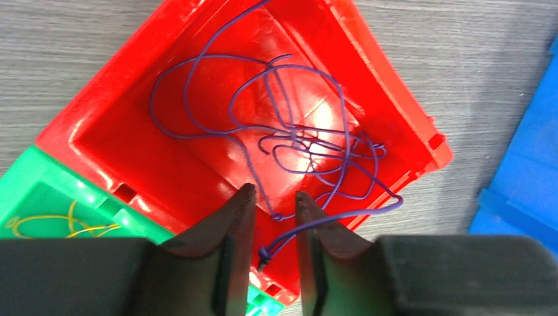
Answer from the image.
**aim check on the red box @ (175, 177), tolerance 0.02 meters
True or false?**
False.

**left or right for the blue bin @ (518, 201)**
Right.

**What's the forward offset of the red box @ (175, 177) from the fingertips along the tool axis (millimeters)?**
About 5 millimeters.

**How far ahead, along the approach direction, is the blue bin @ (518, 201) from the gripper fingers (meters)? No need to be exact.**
About 0.04 meters.

